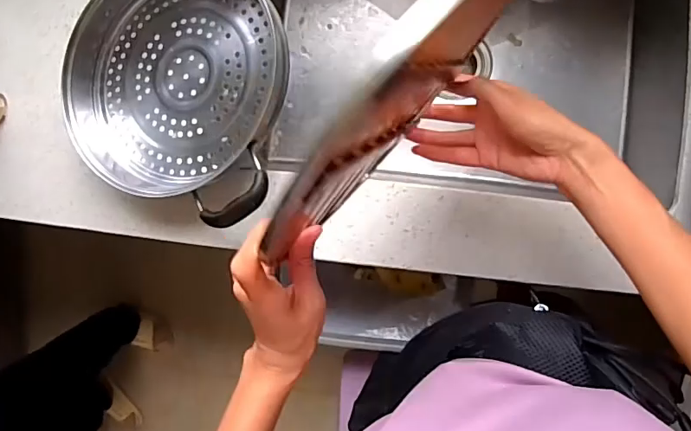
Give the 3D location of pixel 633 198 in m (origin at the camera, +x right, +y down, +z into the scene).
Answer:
(0.217, -0.015, 0.362)

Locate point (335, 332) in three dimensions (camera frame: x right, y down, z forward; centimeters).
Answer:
(-1.5, 16.8, 75.7)

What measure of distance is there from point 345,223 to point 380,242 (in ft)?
0.145

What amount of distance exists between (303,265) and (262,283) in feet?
0.166

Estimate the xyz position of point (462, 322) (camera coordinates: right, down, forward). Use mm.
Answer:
(103, 95, 459)

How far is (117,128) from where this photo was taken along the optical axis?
2.080 feet

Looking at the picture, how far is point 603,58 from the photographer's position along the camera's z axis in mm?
723

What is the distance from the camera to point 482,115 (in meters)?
0.459

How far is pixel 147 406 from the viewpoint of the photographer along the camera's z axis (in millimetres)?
1608

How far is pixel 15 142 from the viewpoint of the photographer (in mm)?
667

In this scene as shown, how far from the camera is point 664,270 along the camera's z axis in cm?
33.9

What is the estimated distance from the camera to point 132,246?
1.517 m

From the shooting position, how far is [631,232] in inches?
14.19

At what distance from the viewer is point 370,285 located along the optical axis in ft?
2.959

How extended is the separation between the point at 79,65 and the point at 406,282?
0.613 metres

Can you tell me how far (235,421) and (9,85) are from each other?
2.016 feet
